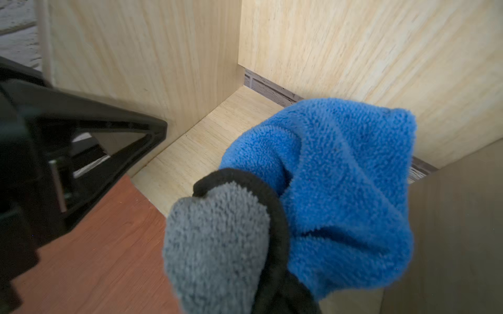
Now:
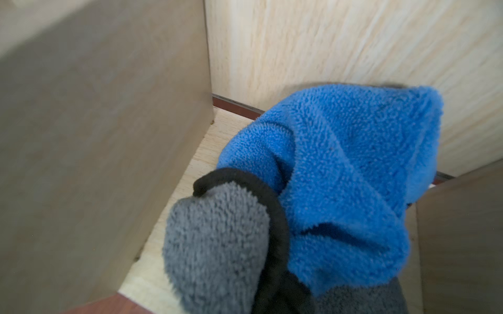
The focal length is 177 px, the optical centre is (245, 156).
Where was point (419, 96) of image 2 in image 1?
moved
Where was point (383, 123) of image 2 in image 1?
moved
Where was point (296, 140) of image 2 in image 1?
moved
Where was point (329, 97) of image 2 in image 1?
moved
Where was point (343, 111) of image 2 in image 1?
moved
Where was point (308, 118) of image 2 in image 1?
moved
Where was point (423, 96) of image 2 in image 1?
moved
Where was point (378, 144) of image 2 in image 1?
moved
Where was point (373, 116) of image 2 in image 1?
moved
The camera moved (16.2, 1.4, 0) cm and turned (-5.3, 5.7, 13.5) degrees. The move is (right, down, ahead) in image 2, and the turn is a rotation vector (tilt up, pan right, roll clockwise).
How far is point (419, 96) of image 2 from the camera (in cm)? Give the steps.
In image 1: it moved, so can't triangulate
Estimated depth ≈ 6.8 cm
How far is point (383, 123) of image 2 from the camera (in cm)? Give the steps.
In image 1: it moved, so can't triangulate
Estimated depth ≈ 7.1 cm
